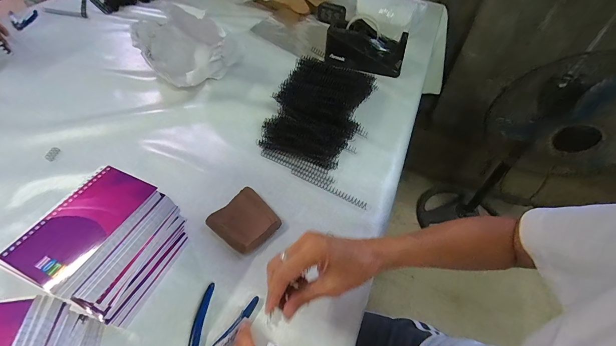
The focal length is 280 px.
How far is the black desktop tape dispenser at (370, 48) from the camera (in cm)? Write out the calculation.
Edge pixels: (326, 38), (404, 55)
True span ≈ 20.1 cm
Apparent span = √((404 - 326)² + (55 - 38)²) = 80 px
Distance = focal length · true span / apparent span = 280 · 20.1 / 80 = 70.3 cm
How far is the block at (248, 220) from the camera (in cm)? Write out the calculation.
Edge pixels: (224, 240), (265, 202)
True span ≈ 8.8 cm
Apparent span = √((265 - 224)² + (240 - 202)²) = 56 px
Distance = focal length · true span / apparent span = 280 · 8.8 / 56 = 44.0 cm
